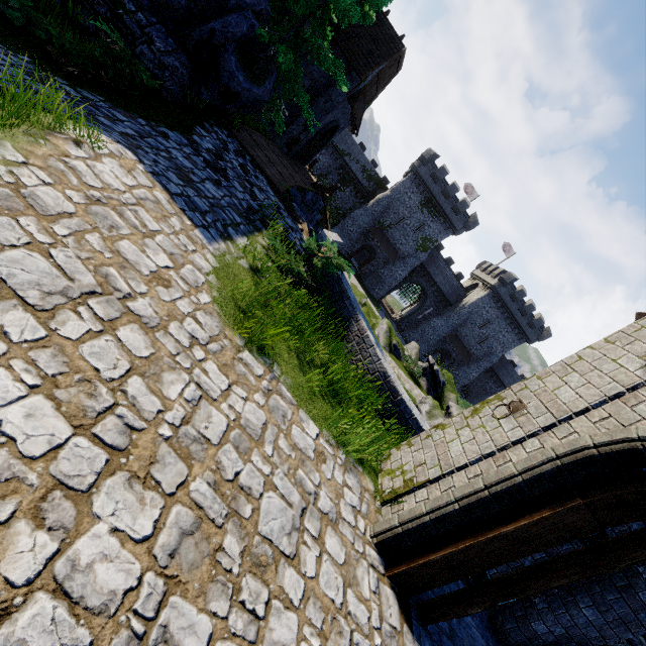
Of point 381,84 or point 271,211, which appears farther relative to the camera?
point 381,84

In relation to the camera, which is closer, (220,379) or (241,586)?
(241,586)

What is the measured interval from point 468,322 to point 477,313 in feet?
5.94

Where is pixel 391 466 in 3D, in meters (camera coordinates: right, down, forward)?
(1.03, 2.18, 4.90)

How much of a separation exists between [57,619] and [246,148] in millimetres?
12037

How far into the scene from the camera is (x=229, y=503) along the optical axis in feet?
8.48

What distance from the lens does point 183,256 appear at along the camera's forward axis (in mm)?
4117

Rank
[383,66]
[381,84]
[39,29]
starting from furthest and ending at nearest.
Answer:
1. [381,84]
2. [383,66]
3. [39,29]

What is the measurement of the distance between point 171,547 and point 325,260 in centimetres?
581

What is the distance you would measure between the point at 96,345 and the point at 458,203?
1845 inches

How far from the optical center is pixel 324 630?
2.61 meters

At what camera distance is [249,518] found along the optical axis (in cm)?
266

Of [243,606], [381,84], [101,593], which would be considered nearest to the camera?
[101,593]

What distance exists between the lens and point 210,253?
15.6 ft

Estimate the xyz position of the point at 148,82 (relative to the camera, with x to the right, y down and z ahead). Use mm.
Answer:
(-3971, -5491, 7367)

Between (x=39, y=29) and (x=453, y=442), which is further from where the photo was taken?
(x=39, y=29)

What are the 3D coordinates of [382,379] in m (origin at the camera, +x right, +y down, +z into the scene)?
(1.22, 1.16, 6.68)

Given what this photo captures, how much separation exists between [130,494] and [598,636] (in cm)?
683

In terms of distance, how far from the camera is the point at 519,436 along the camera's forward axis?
3877 mm

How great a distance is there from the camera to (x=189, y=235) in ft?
15.0

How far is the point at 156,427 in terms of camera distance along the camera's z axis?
2.46 m

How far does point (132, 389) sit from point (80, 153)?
9.74 ft

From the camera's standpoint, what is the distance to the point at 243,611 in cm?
219
